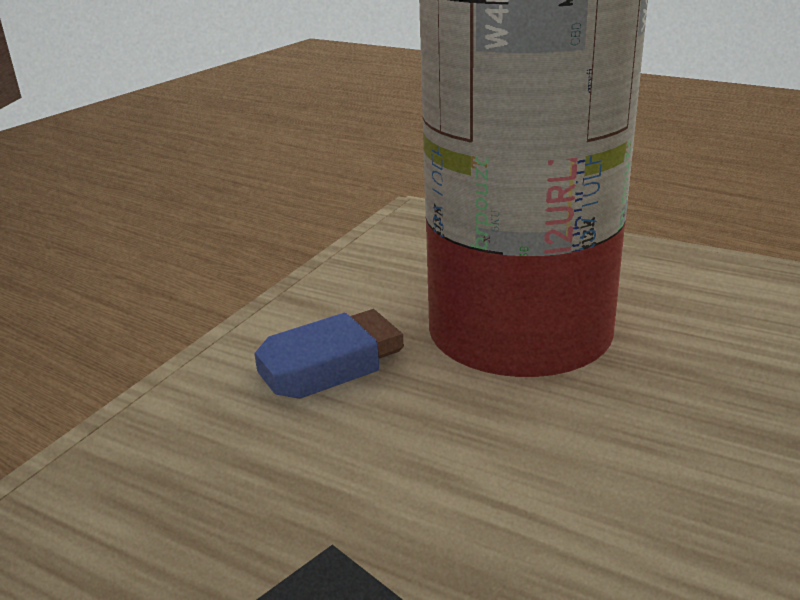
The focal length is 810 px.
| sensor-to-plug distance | 9 inches |
